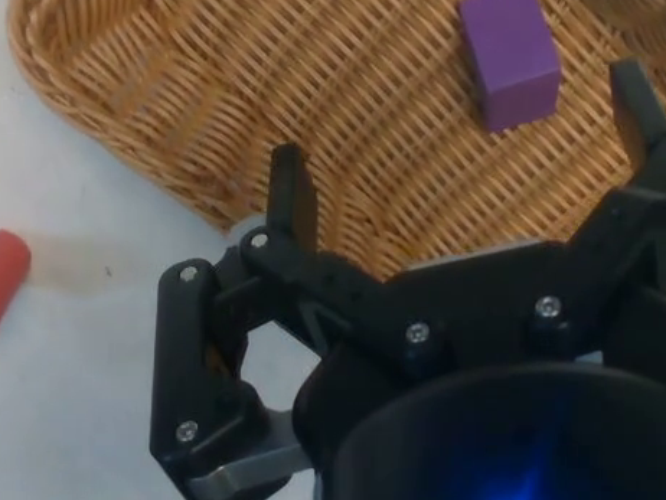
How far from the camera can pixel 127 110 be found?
0.33 metres

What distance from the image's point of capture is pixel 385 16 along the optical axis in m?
0.35

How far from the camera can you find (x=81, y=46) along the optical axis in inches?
12.75

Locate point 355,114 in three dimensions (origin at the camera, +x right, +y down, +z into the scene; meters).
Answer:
(0.009, -0.057, 0.371)

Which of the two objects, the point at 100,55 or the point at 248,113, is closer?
the point at 100,55

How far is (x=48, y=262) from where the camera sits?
0.42 metres

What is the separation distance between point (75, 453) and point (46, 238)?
0.13m

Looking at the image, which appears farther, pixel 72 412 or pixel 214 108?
pixel 72 412

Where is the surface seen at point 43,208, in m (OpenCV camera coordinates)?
(-0.132, -0.019, 0.403)

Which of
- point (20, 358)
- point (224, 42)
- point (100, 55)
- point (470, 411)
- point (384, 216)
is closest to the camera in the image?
point (470, 411)

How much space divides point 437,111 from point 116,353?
0.20m

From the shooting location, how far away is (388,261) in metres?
0.39

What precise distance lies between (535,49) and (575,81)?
4.2 centimetres

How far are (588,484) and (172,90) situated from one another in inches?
10.95

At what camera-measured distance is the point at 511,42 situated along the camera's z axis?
335mm

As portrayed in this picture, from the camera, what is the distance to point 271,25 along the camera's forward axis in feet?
1.16

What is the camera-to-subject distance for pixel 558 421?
11.1 cm

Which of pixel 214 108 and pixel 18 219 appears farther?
pixel 18 219

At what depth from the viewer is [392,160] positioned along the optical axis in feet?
1.25

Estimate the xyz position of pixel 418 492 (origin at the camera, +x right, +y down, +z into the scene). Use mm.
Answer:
(11, 30, 109)

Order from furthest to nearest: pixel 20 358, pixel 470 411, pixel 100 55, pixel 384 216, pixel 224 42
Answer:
pixel 20 358 > pixel 384 216 > pixel 224 42 > pixel 100 55 > pixel 470 411

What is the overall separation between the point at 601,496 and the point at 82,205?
337 millimetres

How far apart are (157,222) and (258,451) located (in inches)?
10.59
